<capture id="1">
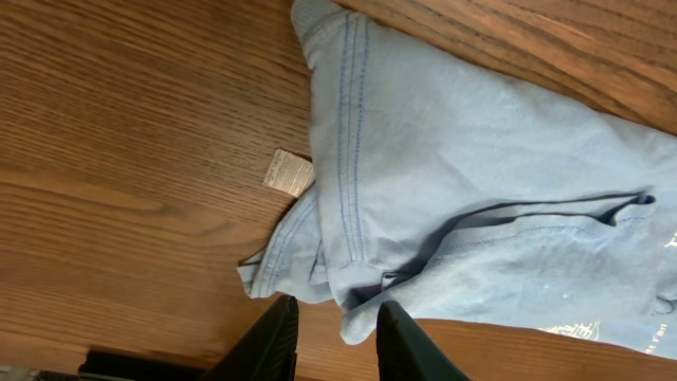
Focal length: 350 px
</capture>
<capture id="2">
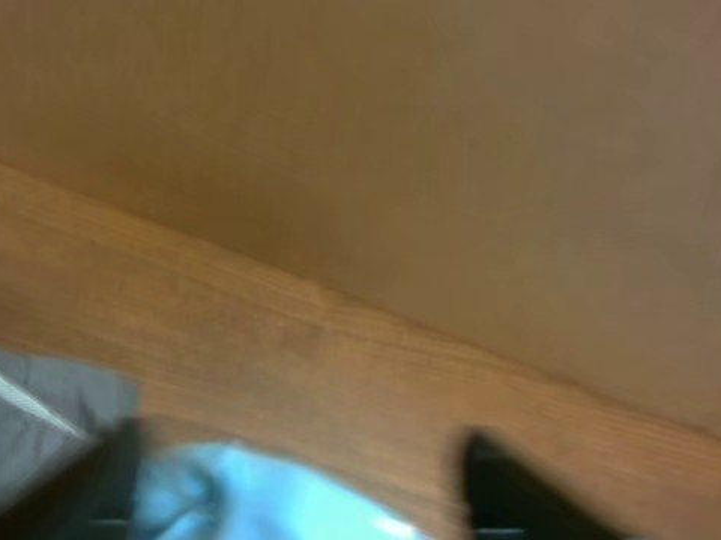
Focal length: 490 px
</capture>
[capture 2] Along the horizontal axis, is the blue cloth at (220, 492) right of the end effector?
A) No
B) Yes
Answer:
A)
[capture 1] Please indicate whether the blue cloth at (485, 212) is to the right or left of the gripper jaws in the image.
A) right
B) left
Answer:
A)
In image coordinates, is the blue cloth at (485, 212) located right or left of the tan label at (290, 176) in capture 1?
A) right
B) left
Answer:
A)
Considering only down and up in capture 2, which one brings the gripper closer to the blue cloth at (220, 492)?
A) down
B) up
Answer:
A)
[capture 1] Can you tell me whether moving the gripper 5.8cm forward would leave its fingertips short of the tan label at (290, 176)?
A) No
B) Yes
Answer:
B)
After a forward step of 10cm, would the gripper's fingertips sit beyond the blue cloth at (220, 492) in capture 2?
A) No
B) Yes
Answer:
A)
